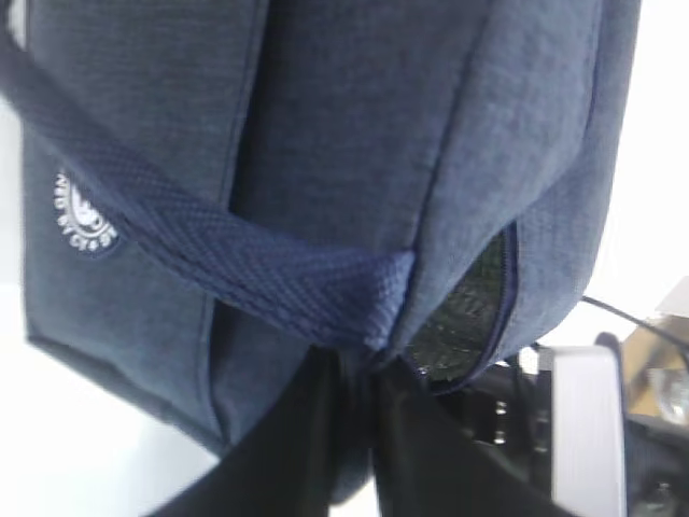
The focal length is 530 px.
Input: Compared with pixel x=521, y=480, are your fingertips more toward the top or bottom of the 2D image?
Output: Top
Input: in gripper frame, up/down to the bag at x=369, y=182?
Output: Up by 47 millimeters
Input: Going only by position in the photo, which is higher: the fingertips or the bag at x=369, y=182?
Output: The bag at x=369, y=182
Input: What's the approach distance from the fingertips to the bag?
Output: Approx. 10 millimeters
